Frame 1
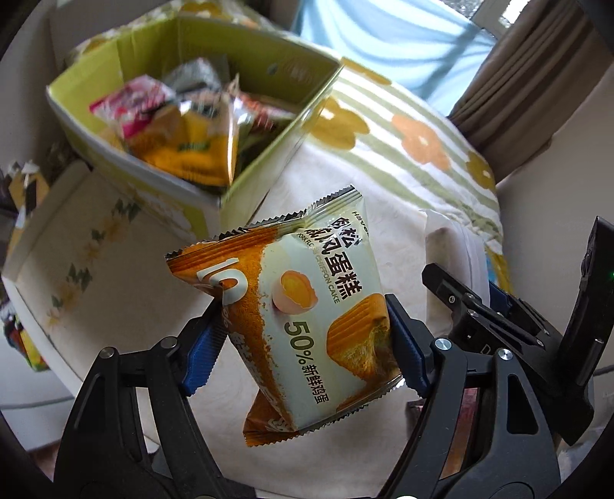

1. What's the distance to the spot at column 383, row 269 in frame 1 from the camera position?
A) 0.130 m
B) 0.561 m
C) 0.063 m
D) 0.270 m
D
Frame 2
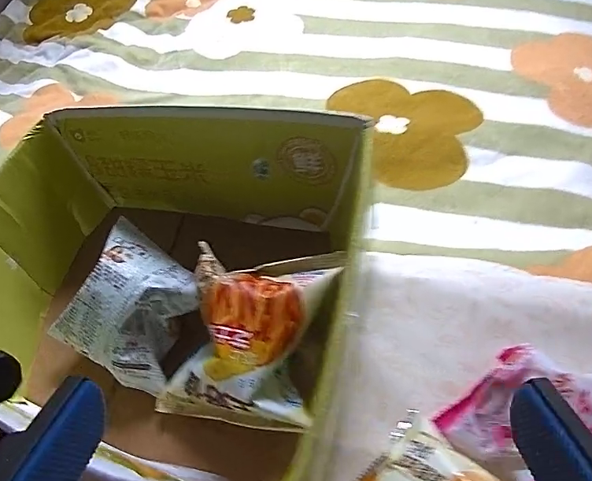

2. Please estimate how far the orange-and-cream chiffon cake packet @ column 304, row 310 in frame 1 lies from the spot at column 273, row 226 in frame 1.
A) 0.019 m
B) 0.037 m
B
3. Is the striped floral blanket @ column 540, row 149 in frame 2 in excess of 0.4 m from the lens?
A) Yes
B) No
A
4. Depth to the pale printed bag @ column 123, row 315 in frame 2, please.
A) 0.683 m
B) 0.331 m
B
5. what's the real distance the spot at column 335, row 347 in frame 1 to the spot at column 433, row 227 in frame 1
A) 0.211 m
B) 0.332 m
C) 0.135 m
C
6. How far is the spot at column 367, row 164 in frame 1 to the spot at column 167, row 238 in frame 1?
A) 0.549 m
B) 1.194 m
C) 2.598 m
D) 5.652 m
A
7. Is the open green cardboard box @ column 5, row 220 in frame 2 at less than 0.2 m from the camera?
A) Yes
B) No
B
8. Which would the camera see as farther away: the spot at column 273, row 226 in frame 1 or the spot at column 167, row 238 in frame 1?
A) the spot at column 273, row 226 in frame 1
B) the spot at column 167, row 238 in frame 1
B
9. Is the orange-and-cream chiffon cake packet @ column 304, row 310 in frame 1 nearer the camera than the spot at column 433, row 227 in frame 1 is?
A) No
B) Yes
B
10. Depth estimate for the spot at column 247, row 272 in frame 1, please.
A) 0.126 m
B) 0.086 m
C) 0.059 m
B
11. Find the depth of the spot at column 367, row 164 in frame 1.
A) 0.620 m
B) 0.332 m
A
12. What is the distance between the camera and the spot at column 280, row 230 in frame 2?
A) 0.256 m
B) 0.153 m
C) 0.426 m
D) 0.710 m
C
